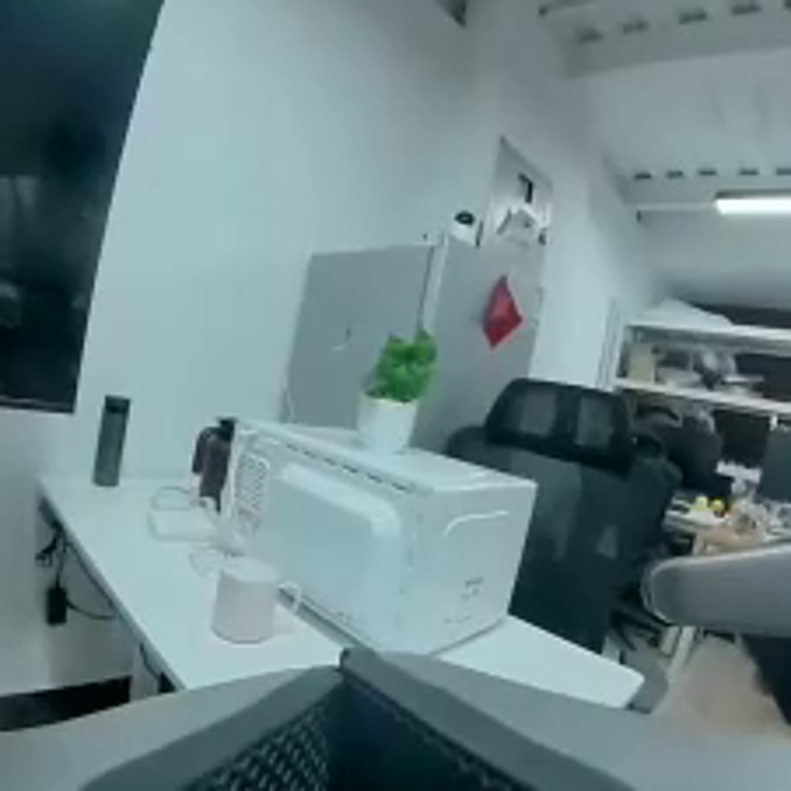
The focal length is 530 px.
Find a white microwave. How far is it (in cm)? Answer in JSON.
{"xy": [404, 547], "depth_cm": 65.1}
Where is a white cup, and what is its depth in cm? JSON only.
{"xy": [246, 596], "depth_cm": 65.6}
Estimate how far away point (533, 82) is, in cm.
201.2
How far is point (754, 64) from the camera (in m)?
1.842
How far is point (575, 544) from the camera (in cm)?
112.4
